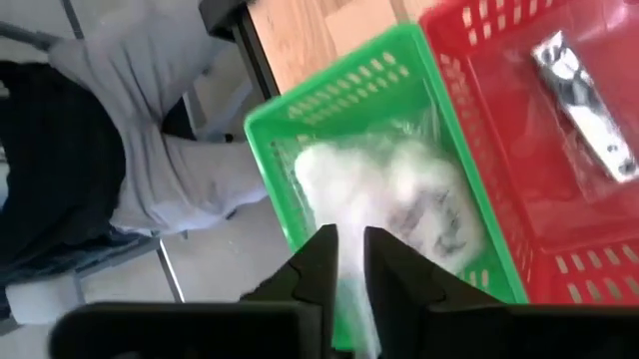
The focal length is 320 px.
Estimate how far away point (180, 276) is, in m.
1.630
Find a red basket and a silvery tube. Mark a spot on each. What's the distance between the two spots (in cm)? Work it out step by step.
Red basket: pixel (560, 179), depth ≈ 17.3 cm
Silvery tube: pixel (584, 100), depth ≈ 15.5 cm
Gap in the image plane ≈ 3.9 cm
Depth gap = 17.3 − 15.5 = 1.8 cm
Straight-line distance = √(gap in the image plane² + depth gap²) = √(3.9² + 1.8²) = 4.3 cm
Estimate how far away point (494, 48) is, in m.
0.176
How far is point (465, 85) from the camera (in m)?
0.174
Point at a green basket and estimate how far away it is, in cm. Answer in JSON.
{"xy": [329, 119], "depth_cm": 21.6}
